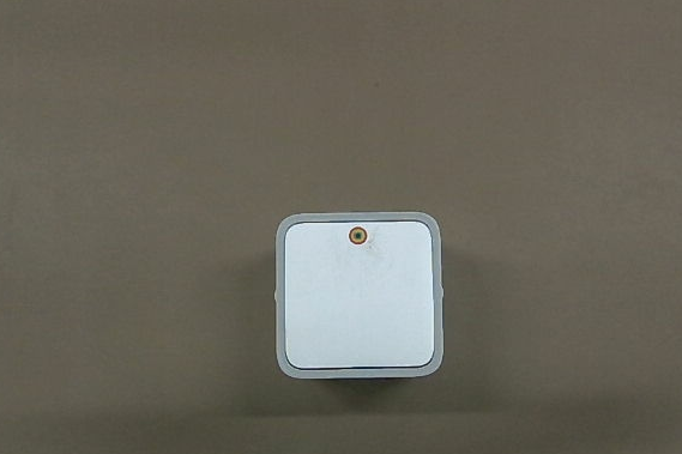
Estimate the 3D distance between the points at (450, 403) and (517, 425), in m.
0.073
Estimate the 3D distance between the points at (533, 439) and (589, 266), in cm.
18.7
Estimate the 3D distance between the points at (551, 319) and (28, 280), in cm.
54.4
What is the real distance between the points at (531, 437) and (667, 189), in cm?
29.7
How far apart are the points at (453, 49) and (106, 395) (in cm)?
51.6
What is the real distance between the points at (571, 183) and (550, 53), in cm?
14.3
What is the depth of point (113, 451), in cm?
84.1
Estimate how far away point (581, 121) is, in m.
0.876
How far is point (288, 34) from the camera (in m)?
0.886
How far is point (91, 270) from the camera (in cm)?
85.8
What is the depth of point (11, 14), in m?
0.888
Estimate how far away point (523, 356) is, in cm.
84.8
